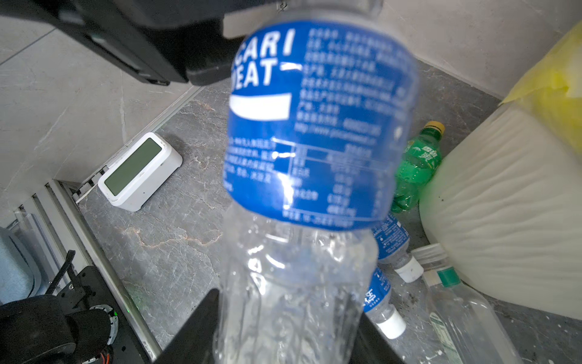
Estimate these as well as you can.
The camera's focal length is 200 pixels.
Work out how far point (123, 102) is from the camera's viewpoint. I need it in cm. About 45.4 centimeters
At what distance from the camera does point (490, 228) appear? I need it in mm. About 211 millimeters
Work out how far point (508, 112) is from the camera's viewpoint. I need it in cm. About 20.7 centimeters
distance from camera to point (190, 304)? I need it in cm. About 32.7 centimeters
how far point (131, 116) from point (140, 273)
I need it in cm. About 33.9 centimeters
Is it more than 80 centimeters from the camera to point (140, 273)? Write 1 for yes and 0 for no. 0
